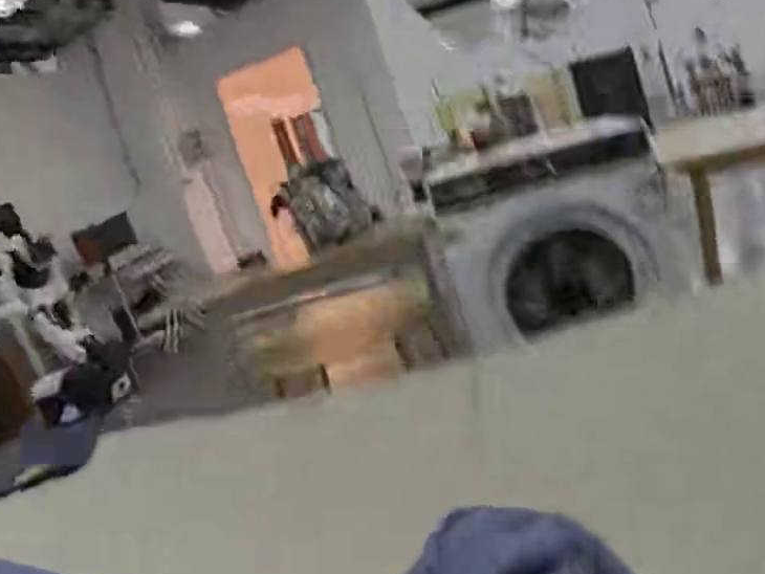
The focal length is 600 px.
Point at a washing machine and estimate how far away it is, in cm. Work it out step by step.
Location: (556, 226)
Endpoints: (446, 264), (667, 194)
Size in pixels = sqrt((667 - 446)^2 + (264 - 194)^2) = 232 px
True size ≈ 60.7 cm
Depth = focal length * true size / size in pixels = 600 * 60.7 / 232 = 157.0 cm
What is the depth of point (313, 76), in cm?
612.4
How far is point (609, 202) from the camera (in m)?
1.46
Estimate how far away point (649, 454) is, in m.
0.64
